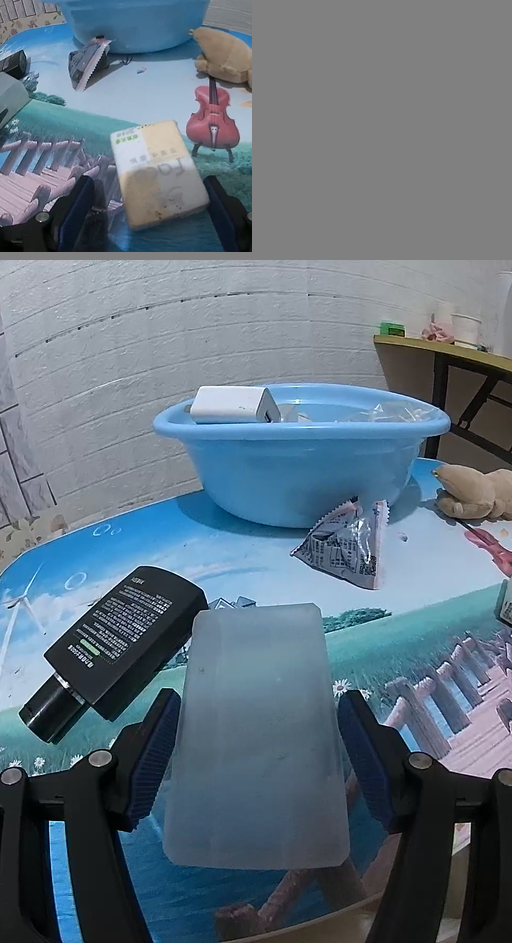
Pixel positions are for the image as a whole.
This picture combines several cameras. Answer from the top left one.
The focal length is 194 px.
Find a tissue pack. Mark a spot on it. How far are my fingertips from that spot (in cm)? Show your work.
Where the fingertips would meet: pixel (149, 179), depth ≈ 12.9 cm
Tissue pack: pixel (159, 178), depth ≈ 10.5 cm
Forward = object depth - fingertip depth = 10.5 - 12.9 = -2.4 cm
Right of the fingertips ≈ 0.5 cm
Down from the fingertips ≈ -0.8 cm
Distance = √(forward² + right² + down²) = √((-2.4)² + 0.5² + (-0.8)²) = 2.6 cm
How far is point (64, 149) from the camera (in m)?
0.145
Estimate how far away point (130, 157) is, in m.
0.113
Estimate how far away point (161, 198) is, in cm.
9.9
